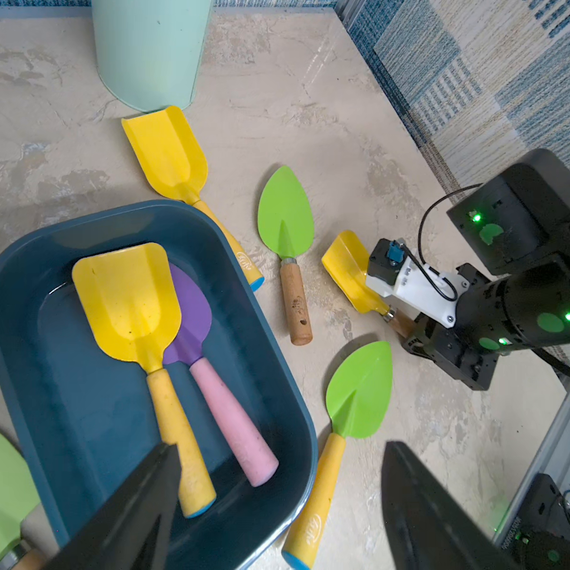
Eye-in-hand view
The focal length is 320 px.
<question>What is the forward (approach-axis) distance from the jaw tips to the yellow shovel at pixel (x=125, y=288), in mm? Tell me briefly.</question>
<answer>168mm along the approach axis.</answer>
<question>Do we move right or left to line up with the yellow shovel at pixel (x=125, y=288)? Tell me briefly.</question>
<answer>That's left.</answer>
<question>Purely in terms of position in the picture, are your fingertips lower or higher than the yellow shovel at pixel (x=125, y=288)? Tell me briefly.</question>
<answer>The fingertips are lower in the picture.</answer>
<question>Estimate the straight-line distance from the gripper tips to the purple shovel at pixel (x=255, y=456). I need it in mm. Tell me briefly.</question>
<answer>I'd put it at 168mm.</answer>
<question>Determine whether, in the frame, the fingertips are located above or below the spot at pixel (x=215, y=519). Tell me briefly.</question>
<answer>In the frame, the fingertips are above the spot at pixel (x=215, y=519).</answer>
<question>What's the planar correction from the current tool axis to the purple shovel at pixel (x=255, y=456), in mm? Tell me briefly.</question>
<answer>You'd move 21mm left and 136mm down.</answer>
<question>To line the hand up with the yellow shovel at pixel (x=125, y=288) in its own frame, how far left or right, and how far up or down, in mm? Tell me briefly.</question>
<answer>The gripper should go 129mm left and 38mm down.</answer>
